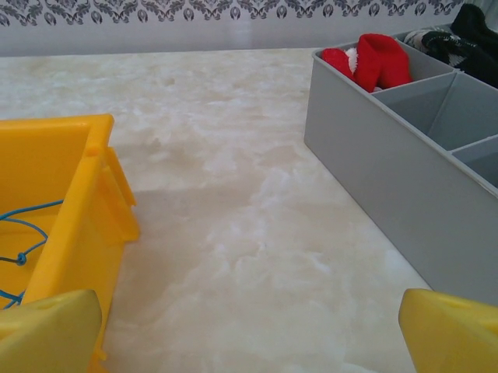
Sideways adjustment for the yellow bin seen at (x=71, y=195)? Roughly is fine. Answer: 0.08 m left.
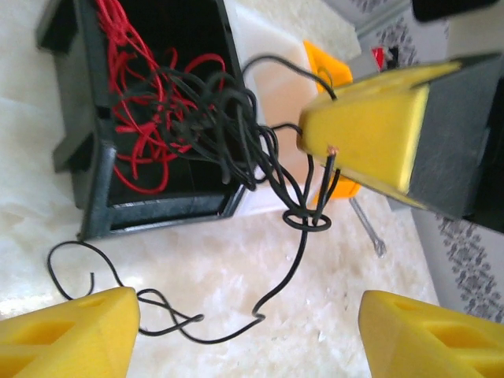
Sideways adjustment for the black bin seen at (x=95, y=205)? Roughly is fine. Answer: 0.08 m left.
